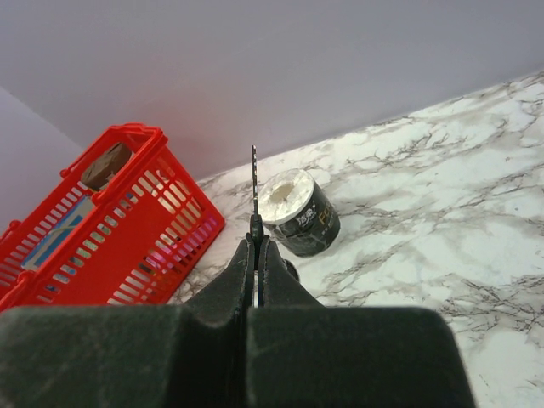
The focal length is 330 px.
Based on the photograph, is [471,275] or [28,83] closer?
[471,275]

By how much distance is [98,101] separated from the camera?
0.761 meters

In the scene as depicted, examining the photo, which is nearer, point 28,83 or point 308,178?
point 308,178

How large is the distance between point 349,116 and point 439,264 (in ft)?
1.164

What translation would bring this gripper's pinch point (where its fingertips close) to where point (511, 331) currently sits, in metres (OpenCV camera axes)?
(0.243, 0.106, 0.180)

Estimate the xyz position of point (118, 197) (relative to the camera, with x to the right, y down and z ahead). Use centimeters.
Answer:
(-24.3, -1.3, 51.8)

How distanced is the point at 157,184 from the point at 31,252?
35.0 cm

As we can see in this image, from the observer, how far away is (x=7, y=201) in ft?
2.420

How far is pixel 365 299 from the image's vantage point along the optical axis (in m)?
0.436

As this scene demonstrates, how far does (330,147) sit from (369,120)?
92 millimetres

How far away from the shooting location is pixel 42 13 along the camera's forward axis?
2.017 ft

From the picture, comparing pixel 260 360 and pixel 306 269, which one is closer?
pixel 260 360

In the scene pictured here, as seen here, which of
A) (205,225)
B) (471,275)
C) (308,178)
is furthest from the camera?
(205,225)

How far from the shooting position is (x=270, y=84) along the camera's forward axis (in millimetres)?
637

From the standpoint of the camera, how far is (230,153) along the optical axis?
2.655 ft

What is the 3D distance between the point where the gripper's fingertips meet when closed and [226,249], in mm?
520

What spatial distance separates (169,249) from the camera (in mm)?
620

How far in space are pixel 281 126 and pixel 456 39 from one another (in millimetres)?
344

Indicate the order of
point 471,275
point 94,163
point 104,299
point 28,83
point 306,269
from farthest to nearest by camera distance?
point 28,83 > point 94,163 > point 104,299 > point 306,269 > point 471,275

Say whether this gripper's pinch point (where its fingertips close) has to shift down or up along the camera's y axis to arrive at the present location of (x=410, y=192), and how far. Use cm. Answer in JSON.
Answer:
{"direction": "up", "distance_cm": 4.0}

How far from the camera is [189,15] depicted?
1.845 feet

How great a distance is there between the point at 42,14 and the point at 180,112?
0.298m

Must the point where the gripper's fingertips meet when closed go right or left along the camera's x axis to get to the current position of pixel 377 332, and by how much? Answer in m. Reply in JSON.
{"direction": "right", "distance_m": 0.016}

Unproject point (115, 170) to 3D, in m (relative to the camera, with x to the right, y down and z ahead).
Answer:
(-0.326, -0.072, 0.680)

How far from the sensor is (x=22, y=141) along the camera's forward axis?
0.785 meters

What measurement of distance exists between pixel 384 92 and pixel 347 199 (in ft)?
0.695

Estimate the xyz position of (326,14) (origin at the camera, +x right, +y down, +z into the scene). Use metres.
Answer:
(0.082, -0.299, 0.518)
